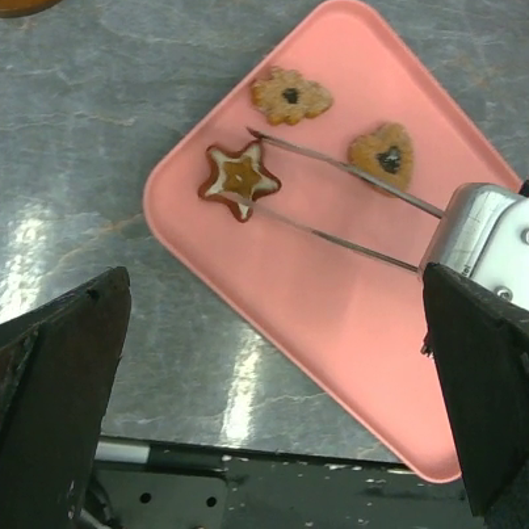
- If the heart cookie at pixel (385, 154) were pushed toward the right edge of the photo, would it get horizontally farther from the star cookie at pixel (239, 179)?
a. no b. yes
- b.
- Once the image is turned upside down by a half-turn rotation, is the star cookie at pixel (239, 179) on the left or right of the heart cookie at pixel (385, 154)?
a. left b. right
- b.
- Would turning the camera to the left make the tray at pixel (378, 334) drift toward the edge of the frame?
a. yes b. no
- a.
